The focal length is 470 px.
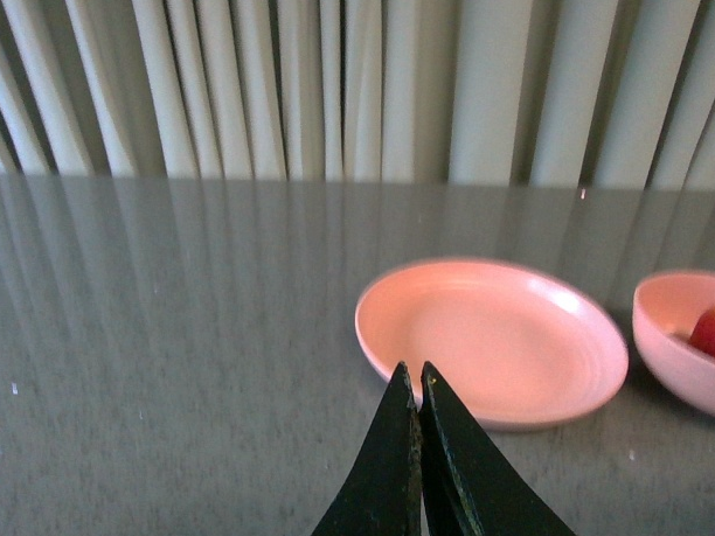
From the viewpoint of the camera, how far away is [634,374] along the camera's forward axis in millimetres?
341

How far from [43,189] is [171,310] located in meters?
0.439

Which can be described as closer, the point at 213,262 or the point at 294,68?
the point at 213,262

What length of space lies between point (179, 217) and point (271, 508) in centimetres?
44.8

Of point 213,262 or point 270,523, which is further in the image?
point 213,262

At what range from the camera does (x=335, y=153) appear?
71.4 cm

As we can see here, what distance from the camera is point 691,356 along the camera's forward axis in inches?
10.81

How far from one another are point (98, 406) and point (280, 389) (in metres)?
0.119

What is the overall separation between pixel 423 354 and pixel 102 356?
24.3 centimetres

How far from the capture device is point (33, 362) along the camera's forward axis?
34.6cm

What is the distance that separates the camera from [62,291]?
435 mm

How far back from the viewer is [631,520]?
24.0 centimetres

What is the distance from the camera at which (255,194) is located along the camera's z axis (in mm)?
688

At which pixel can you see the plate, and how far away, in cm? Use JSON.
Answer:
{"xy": [492, 340], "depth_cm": 36.9}

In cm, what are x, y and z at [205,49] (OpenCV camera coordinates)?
(-21.1, -30.2, 64.6)

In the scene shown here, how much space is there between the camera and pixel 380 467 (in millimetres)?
68

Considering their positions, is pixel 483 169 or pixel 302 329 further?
pixel 483 169

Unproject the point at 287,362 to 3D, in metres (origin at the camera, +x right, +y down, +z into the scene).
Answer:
(-0.052, 0.071, 0.349)
